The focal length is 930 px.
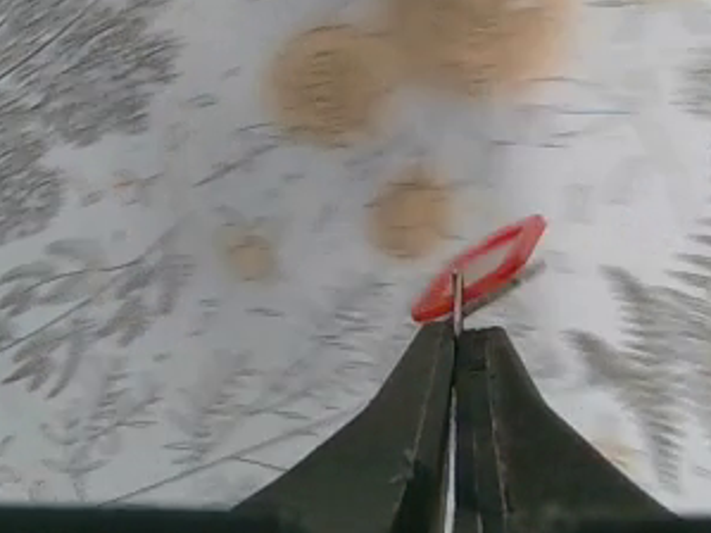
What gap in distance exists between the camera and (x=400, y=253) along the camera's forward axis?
236 millimetres

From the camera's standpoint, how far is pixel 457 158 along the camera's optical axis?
22.6 cm

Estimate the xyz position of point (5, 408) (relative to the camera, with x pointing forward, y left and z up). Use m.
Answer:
(0.278, 0.098, -0.040)

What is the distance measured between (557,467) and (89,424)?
209mm

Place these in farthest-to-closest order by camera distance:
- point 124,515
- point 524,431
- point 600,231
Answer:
point 600,231 → point 524,431 → point 124,515

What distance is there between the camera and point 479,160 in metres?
0.225

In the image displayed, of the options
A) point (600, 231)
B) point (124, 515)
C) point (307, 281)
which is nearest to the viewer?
point (124, 515)

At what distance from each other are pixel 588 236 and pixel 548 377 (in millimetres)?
38

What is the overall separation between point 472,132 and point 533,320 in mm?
50

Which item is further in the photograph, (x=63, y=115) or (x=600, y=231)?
(x=63, y=115)

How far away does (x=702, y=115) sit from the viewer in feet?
0.683

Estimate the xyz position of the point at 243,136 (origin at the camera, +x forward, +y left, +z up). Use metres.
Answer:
(0.240, 0.028, 0.033)

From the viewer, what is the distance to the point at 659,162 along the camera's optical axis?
21.3 centimetres

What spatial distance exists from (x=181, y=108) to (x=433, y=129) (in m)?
0.066

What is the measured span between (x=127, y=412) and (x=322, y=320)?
6.4 cm

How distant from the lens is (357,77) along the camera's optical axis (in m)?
0.229

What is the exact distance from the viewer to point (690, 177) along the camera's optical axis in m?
0.212

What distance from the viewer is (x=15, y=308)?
0.270 metres

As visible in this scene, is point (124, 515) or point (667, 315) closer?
point (124, 515)

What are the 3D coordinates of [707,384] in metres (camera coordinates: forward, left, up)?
(0.222, -0.087, -0.029)

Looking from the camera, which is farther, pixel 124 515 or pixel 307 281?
pixel 307 281

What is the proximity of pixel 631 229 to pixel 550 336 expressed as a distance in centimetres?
3.4

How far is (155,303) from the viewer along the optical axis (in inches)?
10.15
